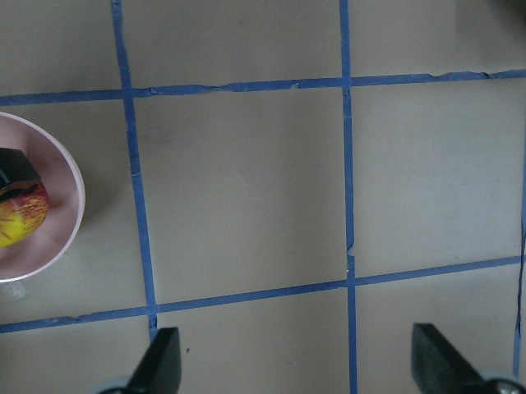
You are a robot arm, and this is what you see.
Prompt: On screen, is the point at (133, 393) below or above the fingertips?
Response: Below

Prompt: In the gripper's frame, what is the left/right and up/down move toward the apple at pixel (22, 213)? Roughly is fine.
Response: Left 22 centimetres, then up 3 centimetres

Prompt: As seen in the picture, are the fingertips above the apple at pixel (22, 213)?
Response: No

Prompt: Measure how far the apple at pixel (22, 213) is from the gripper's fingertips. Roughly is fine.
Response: About 28 centimetres

